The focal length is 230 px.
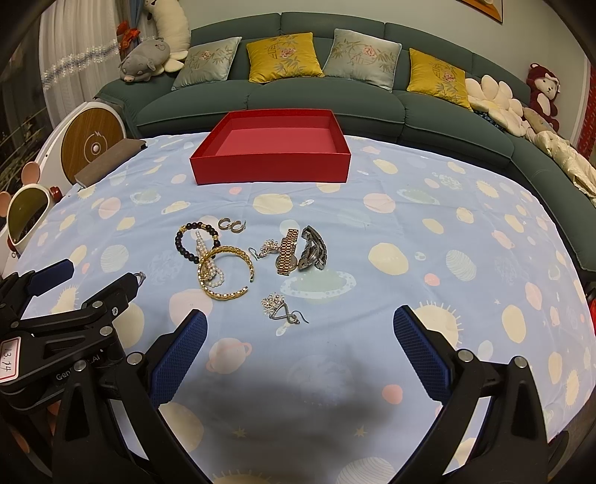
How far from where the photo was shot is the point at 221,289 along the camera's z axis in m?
0.217

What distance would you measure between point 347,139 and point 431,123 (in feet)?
2.205

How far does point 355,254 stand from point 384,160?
246 millimetres

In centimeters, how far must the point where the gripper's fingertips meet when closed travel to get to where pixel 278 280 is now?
9.8

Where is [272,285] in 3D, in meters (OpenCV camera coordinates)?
(-0.026, 0.043, 0.221)

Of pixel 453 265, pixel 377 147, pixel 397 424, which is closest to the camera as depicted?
pixel 397 424

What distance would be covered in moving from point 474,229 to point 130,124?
1.582 m

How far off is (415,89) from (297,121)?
40.24 inches

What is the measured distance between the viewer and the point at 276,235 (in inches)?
10.48

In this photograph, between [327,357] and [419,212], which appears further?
[419,212]

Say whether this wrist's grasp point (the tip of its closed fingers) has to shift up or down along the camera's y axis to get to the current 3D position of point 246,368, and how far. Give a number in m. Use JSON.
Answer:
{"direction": "down", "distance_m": 0.069}

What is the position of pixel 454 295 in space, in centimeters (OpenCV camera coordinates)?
(17.3, 6.0, 20.6)

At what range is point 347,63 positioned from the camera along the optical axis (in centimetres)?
98.8

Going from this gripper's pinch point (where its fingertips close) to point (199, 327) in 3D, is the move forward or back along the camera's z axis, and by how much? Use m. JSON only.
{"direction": "back", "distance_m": 0.029}

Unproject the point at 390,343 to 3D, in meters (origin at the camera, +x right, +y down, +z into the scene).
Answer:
(0.082, 0.091, 0.179)

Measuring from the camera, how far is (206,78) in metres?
1.050

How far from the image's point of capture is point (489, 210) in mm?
312

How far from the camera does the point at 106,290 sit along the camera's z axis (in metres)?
0.098

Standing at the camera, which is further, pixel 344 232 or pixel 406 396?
pixel 344 232

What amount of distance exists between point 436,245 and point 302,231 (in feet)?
0.568

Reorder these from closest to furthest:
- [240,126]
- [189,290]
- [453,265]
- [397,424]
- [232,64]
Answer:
[397,424] < [189,290] < [453,265] < [240,126] < [232,64]

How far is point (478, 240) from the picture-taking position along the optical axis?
263 millimetres

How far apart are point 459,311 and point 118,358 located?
0.931 feet

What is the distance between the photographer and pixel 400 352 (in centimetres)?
17.3

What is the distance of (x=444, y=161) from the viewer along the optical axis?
0.423 meters

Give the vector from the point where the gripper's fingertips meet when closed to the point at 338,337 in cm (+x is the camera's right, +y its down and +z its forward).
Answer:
(3.4, 4.7, 5.7)
